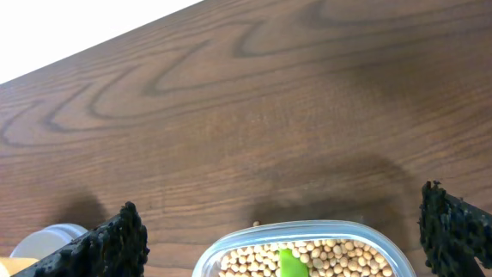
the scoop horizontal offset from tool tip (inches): right 0.7
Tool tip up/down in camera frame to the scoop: down
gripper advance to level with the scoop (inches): 3.1
